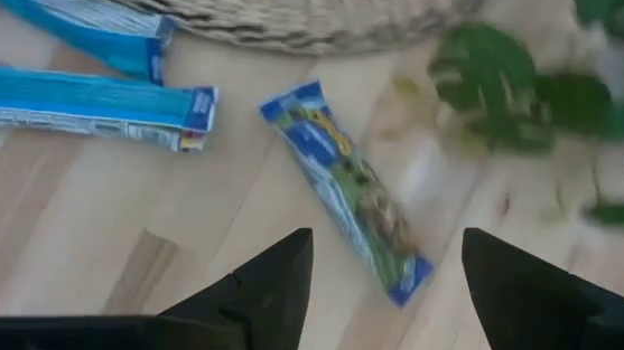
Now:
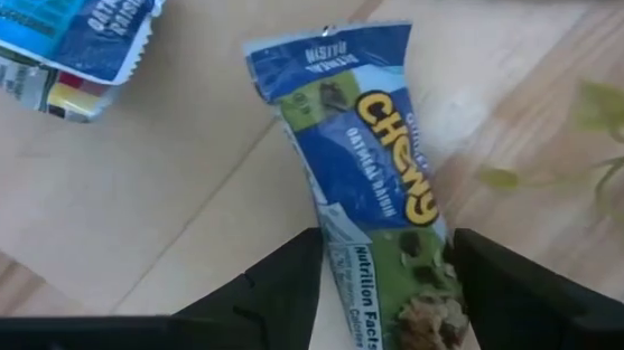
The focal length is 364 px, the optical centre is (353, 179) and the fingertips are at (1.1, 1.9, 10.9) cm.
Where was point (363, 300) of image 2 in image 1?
[339, 206]
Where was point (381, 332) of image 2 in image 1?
[353, 216]
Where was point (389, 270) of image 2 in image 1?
[346, 185]
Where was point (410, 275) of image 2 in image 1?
[356, 183]
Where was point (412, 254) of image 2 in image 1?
[351, 171]
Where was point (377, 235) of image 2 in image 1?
[333, 169]
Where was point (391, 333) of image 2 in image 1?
[357, 215]
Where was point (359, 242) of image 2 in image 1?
[328, 179]
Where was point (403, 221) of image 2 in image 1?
[341, 156]
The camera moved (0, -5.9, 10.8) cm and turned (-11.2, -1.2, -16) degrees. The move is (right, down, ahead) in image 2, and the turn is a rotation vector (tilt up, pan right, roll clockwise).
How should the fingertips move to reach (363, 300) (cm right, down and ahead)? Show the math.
In image 1: (339, 206)
Lens distortion: small
Corrected for the turn = (339, 206) rotated by (11.2, 1.2, 16) degrees = (350, 132)
Parallax in y = 132 - 300 = -168 px
Pixels from centre = 132 - 179 = -47 px
Depth = (focal length * move down - pixels from centre * move ahead) / parallax = (364 * (-5.9) - (-47) * 10.8) / (-168) = (-2147.6 - (-507.6)) / (-168) = -1640 / (-168) = 9.8 cm
Right of the camera = (x - centre x) * depth / focal length = (363 - 353) * 9.8 / 364 = 0.3 cm
Down from the camera = (y - centre y) * depth / focal length = (300 - 179) * 9.8 / 364 = 3.3 cm
Offset = (right, down, depth) - fingertips = (0.3, 3.3, 9.8) - (1.1, 1.9, 10.9) = (-0.8, 1.4, -1.1) cm
Between the fingers? yes
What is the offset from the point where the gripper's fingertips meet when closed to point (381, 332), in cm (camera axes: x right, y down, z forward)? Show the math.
In image 1: (353, 216)
Lens distortion: small
Corrected for the turn = (353, 216) rotated by (11.2, 1.2, 16) degrees = (360, 145)
Parallax in y = 145 - 332 = -187 px
Pixels from centre = 145 - 179 = -34 px
Depth = (focal length * move down - pixels from centre * move ahead) / parallax = (364 * (-5.9) - (-34) * 10.8) / (-187) = (-2147.6 - (-367.2)) / (-187) = -1780.4 / (-187) = 9.5 cm
Right of the camera = (x - centre x) * depth / focal length = (381 - 353) * 9.5 / 364 = 0.7 cm
Down from the camera = (y - centre y) * depth / focal length = (332 - 179) * 9.5 / 364 = 4.0 cm
Offset = (right, down, depth) - fingertips = (0.7, 4.0, 9.5) - (1.1, 1.9, 10.9) = (-0.4, 2.1, -1.4) cm
Between the fingers? maybe
